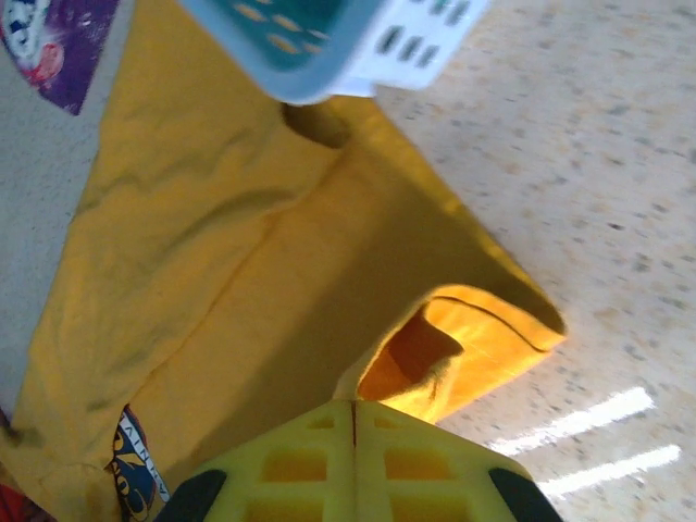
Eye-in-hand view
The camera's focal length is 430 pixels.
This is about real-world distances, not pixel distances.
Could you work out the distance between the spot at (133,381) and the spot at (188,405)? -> ~54 mm
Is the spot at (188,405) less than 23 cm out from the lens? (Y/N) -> N
